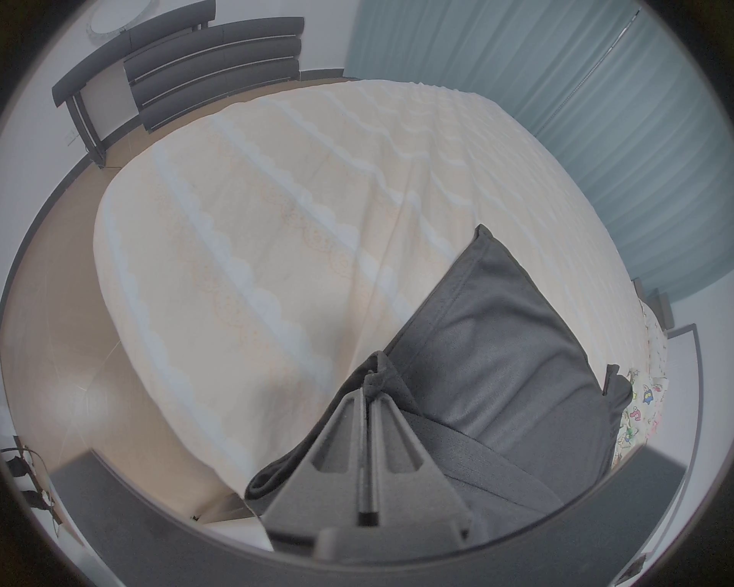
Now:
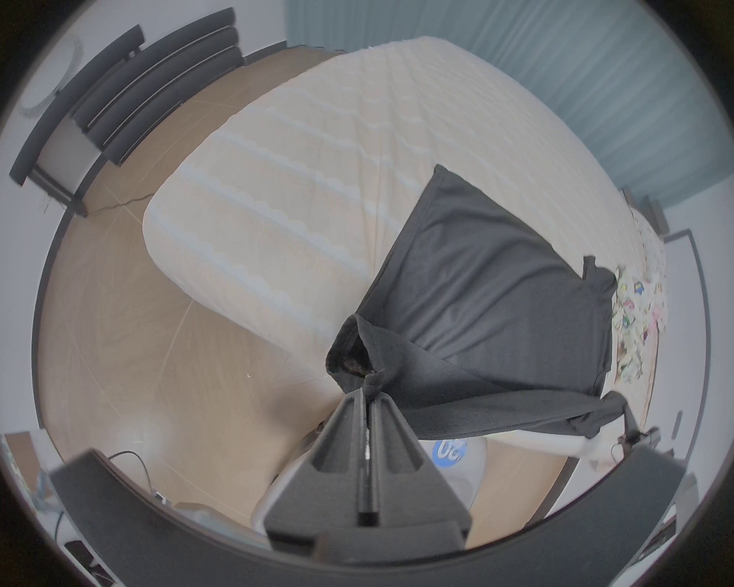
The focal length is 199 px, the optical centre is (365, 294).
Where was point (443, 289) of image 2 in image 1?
[452, 431]
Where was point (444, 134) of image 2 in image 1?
[489, 189]
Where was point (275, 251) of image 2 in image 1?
[193, 302]
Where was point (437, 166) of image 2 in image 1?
[480, 227]
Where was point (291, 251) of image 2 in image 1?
[215, 309]
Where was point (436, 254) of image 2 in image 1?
[456, 371]
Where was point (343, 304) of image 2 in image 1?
[274, 428]
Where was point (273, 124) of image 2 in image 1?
[277, 120]
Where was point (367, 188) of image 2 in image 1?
[372, 235]
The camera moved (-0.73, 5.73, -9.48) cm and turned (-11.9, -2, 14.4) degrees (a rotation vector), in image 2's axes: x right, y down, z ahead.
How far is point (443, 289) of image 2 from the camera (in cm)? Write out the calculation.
In image 1: (452, 431)
Lens distortion: too large to triangulate
Estimated depth ≈ 22.1 cm
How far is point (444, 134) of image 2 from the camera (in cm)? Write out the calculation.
In image 1: (489, 189)
Lens distortion: too large to triangulate
Estimated depth ≈ 28.2 cm
